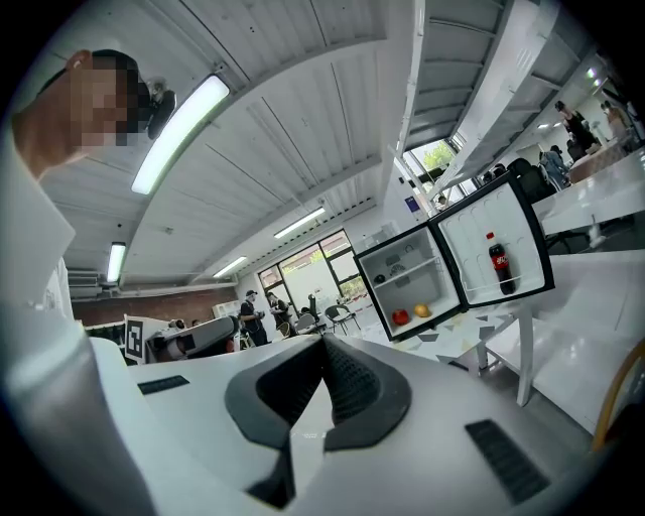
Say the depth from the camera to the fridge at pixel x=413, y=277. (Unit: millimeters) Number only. 830
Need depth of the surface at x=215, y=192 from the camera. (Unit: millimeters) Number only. 1791
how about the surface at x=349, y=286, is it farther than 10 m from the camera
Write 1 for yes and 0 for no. 0
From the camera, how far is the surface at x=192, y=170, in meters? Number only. 1.31
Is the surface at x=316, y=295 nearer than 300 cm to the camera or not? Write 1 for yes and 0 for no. 0
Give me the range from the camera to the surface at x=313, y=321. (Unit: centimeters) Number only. 311
